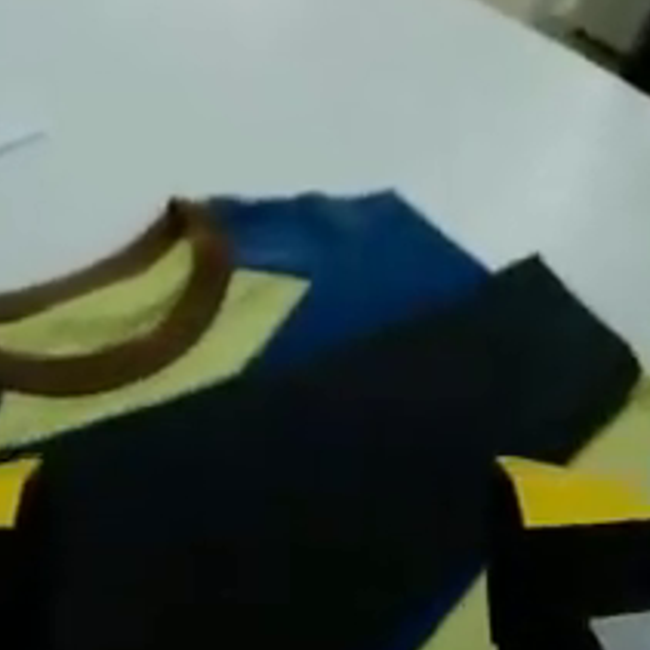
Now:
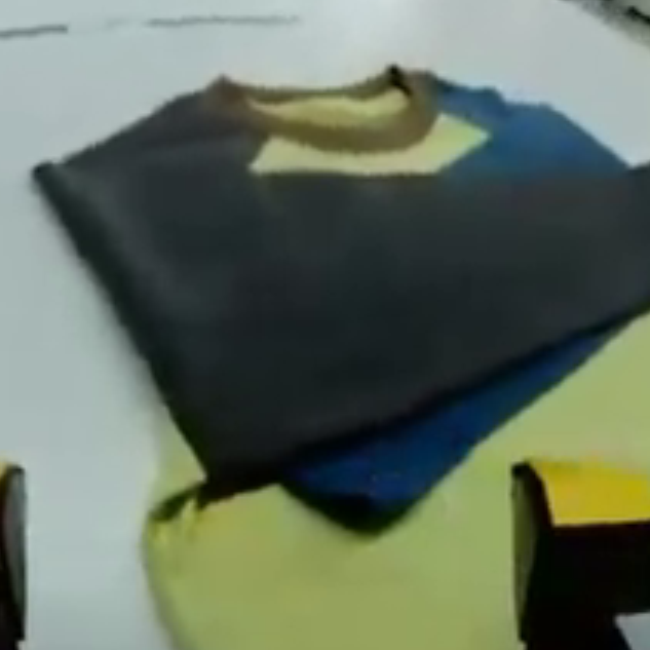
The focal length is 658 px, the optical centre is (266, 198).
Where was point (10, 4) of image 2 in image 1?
out of view
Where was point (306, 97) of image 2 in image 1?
[58, 297]
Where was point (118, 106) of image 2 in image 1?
out of view
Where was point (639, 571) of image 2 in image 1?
on the gripper
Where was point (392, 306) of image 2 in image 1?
out of view
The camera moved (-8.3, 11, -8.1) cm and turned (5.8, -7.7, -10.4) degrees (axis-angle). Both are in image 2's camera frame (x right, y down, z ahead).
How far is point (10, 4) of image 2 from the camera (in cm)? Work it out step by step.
Match in image 1: out of view, so can't triangulate
Estimated depth ≈ 39.9 cm
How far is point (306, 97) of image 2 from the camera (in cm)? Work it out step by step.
Match in image 1: (58, 297)
Lens distortion: too large to triangulate
Estimated depth ≈ 35.1 cm
